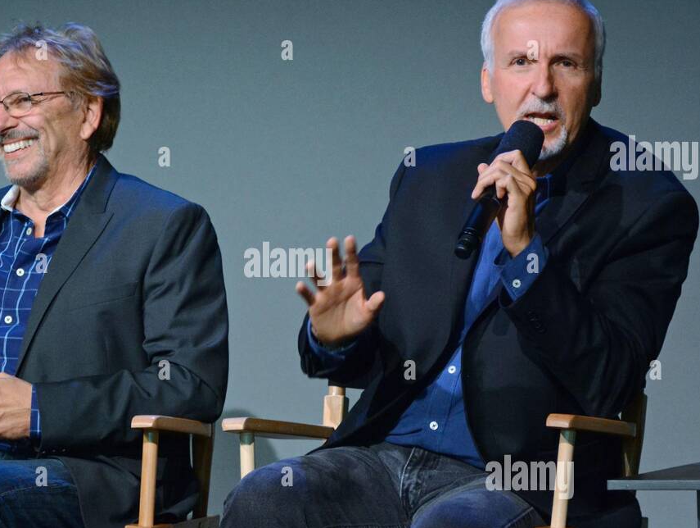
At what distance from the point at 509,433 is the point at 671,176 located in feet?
2.28

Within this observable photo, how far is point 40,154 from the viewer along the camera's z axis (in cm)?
580

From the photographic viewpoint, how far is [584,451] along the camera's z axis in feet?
16.2

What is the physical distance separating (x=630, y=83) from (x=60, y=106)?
1.84 meters

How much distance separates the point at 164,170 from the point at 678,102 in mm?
1469

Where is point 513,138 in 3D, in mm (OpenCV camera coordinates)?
(302, -232, 4817)

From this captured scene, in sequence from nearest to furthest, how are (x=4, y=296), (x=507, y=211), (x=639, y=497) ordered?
(x=507, y=211), (x=4, y=296), (x=639, y=497)

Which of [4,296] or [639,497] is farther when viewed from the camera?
[639,497]

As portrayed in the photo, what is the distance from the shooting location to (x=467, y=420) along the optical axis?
16.1ft

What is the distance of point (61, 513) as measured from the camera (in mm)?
5017

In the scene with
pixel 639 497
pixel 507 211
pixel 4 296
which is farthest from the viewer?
pixel 639 497

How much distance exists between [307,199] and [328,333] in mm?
2423

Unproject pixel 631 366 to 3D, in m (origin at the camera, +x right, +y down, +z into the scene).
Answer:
(0.52, 0.19, 4.82)

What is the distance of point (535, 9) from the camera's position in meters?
5.28

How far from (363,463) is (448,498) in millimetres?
380

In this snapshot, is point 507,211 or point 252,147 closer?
point 507,211

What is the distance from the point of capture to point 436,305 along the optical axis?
16.9ft

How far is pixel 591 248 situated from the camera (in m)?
5.02

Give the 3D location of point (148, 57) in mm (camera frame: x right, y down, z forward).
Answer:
(-576, -589, 7443)

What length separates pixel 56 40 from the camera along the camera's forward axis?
5908mm

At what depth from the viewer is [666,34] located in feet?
23.1

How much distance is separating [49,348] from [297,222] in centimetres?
194

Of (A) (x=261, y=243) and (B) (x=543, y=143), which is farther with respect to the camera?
(A) (x=261, y=243)
